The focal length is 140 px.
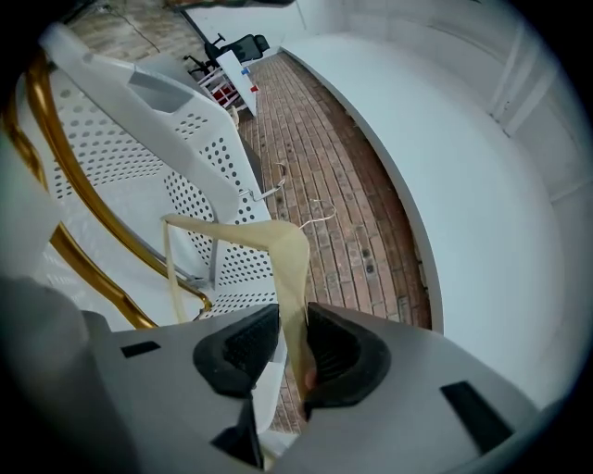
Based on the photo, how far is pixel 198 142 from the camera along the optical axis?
0.185 m

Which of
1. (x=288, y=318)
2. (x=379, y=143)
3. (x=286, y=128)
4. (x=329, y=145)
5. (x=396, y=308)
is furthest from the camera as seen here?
(x=286, y=128)

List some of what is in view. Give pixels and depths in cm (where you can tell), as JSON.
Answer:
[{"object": "cream wooden hanger", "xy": [283, 243]}, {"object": "basket", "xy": [214, 149], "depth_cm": 19.7}]

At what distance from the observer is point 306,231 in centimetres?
69.4

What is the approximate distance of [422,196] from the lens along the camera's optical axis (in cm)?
44.0

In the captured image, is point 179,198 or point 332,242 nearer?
point 179,198

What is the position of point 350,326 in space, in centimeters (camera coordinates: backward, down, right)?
(-6.6, 5.0, 3.1)

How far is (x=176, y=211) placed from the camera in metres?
0.246

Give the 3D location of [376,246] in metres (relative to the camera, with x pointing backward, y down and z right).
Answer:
(-0.582, 0.054, 0.375)

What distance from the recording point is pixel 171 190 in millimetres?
229

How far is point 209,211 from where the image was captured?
0.786ft

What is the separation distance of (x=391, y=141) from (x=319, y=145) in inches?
16.64

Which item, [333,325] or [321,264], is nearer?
[333,325]

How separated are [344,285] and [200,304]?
55.0 cm

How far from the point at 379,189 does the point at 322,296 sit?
59.7 cm

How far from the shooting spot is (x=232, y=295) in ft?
0.973

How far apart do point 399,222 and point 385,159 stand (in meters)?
0.311

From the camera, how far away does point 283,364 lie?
0.147m
